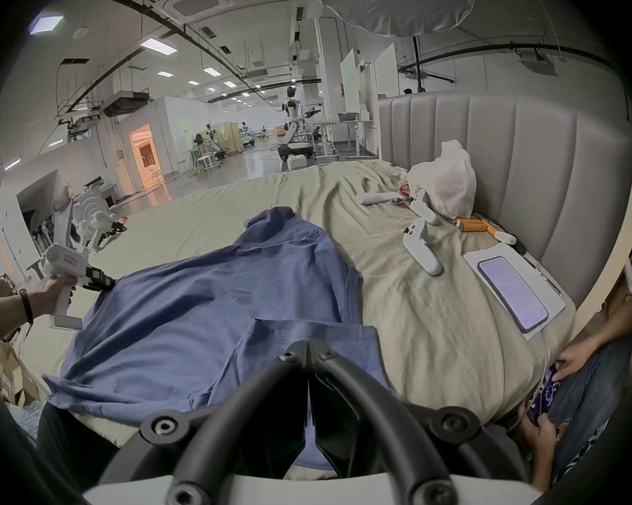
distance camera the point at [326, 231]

18.1 in.

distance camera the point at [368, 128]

134.2 in.

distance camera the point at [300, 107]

133.5 in.

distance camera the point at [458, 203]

16.1 in.

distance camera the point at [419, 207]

19.1 in.

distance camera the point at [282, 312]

11.1 in.

